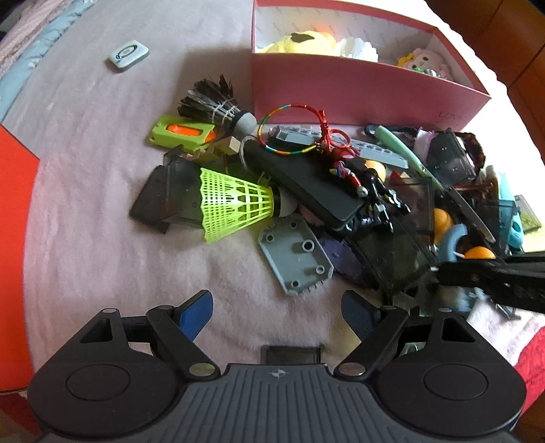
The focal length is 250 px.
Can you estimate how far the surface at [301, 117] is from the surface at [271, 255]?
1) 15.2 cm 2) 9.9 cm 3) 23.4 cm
1) 15.2 cm

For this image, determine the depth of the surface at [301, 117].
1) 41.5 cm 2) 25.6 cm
2) 25.6 cm

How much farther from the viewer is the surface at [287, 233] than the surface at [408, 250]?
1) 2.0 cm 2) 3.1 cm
2) 3.1 cm

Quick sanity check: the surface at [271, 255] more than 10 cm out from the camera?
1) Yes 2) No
1) Yes

